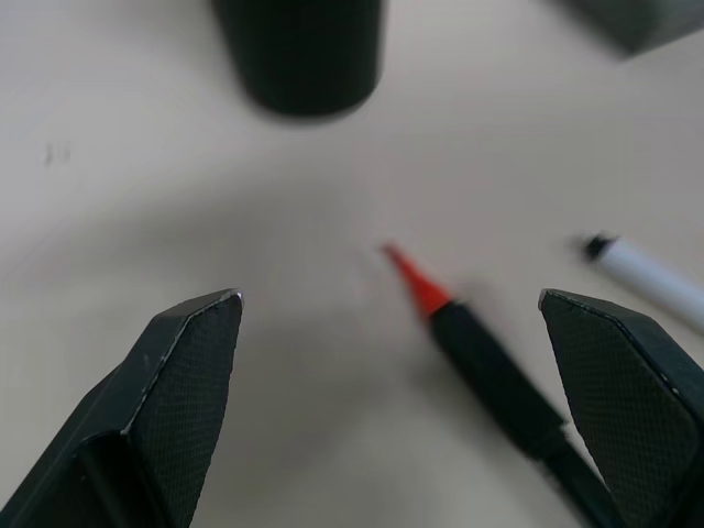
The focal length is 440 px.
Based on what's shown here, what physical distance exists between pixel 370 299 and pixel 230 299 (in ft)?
0.163

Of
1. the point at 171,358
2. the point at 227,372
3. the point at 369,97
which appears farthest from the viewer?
the point at 369,97

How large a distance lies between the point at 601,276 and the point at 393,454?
0.083m

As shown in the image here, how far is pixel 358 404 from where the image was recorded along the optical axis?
11.4 cm

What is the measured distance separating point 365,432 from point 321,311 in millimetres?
36

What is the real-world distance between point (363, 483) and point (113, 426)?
2.44 inches

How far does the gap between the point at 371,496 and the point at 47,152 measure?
0.539 feet

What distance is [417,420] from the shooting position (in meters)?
0.113

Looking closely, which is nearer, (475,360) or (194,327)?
(194,327)

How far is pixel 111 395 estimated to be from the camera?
6.1 centimetres

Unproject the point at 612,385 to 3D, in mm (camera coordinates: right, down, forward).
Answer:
(44, 20, 73)

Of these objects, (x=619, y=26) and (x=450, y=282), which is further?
(x=619, y=26)

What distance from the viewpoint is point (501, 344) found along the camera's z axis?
12.1 cm

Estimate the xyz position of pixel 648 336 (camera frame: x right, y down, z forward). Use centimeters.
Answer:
(4.8, 1.1, 7.0)

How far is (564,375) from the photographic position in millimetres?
90

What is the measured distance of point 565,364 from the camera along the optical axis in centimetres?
9.0

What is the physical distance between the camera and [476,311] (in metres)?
0.129

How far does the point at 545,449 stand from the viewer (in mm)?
109

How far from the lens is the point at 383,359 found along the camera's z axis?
0.401 feet

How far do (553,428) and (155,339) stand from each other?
0.319 ft

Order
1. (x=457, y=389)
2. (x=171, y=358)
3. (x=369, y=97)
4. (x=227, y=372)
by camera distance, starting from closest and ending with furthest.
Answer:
(x=171, y=358)
(x=227, y=372)
(x=457, y=389)
(x=369, y=97)

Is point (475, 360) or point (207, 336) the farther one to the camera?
point (475, 360)

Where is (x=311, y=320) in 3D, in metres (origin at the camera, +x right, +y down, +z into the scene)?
(-0.012, 0.016, 0.126)
